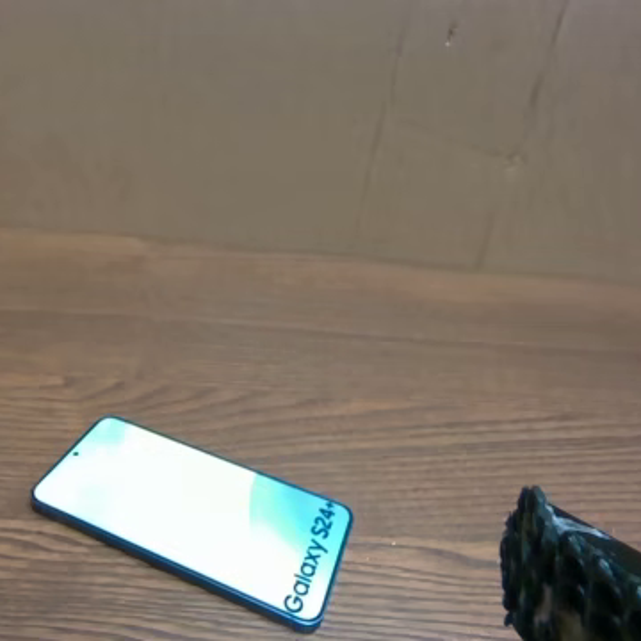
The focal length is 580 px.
- Work out how far the gripper fingertips are from the phone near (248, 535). Round it.
- About 21 cm.
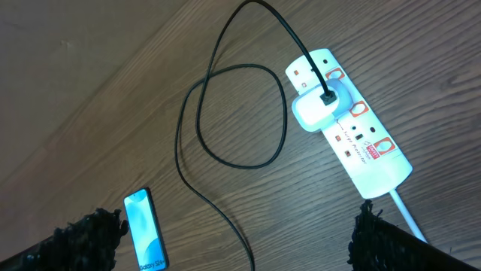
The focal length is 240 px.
- Work out how far the gripper fingertips are from the white adaptor near (378, 166). Round it.
- About 26 cm.
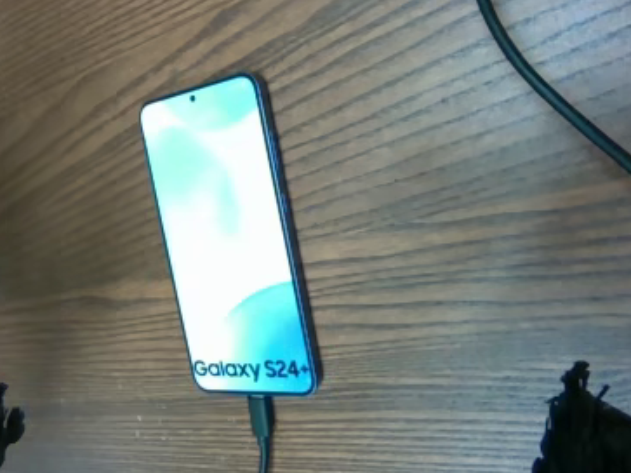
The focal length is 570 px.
- Work out how far the gripper fingertips are from the phone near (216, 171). Round it.
- About 20 cm.
